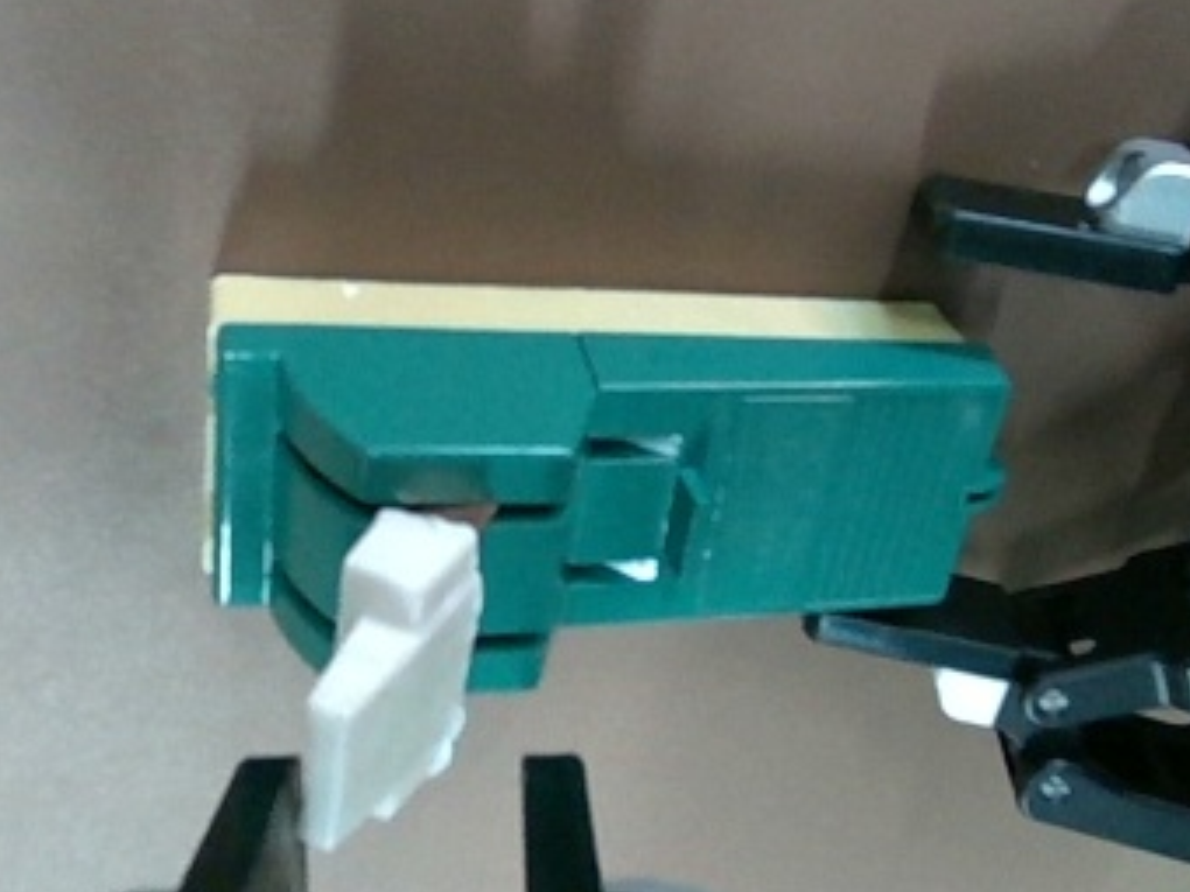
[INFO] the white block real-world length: 3.6 cm.
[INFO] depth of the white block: 14.8 cm.
